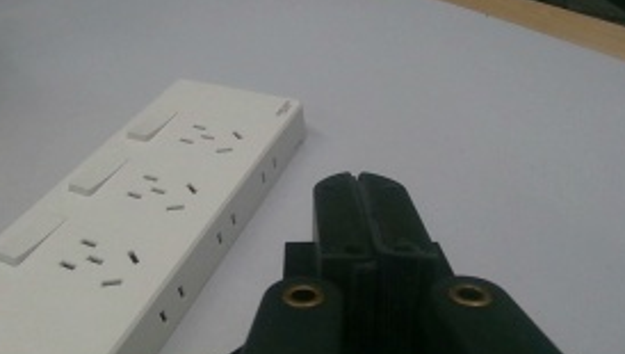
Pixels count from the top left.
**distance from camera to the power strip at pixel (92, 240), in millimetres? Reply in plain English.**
I'd say 209 mm.

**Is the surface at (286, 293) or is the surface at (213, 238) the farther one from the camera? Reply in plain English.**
It would be the surface at (213, 238).

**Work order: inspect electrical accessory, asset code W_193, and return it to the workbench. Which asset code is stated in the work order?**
Asset code W_193.

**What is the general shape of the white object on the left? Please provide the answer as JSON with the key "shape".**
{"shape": "rectangular"}

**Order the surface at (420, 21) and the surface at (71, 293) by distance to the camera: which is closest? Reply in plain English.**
It looks like the surface at (71, 293) is nearer.

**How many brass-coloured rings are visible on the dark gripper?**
Two brass-coloured rings are visible on the gripper.

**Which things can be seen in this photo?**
The photo shows a white power strip with switches and sockets, a dark gripper and a pale surface.

